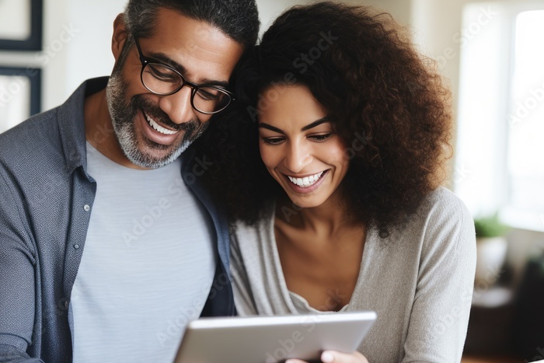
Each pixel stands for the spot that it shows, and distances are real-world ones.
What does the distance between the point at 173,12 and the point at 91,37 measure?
3.06 m

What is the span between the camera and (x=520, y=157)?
18.3 feet

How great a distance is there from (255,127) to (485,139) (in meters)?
4.21

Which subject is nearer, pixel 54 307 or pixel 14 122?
pixel 54 307

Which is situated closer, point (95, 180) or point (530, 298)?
point (95, 180)

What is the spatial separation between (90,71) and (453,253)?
3446 mm

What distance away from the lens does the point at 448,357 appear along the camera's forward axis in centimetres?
160

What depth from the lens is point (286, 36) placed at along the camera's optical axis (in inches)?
68.4

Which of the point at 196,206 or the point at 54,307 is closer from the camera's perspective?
the point at 54,307

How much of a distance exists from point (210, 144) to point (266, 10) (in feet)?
11.7

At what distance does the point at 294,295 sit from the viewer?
180cm

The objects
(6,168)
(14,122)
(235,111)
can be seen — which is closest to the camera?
(6,168)

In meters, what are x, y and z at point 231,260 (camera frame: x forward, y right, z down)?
(1.92, -0.11, 0.21)

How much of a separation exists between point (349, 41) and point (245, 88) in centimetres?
27

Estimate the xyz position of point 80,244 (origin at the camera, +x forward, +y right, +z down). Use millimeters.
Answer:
(1634, -432, 142)

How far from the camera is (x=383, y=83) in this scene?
5.67 ft

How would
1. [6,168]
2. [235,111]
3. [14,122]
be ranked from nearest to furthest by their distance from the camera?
[6,168], [235,111], [14,122]

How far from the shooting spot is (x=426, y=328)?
1.61 metres

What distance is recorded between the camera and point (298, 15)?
1.79 m

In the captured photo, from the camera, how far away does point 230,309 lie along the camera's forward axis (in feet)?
6.19

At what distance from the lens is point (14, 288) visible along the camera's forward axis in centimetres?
148

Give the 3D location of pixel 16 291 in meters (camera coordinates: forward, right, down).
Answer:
(1.49, -0.53, 0.23)

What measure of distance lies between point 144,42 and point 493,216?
3834 mm
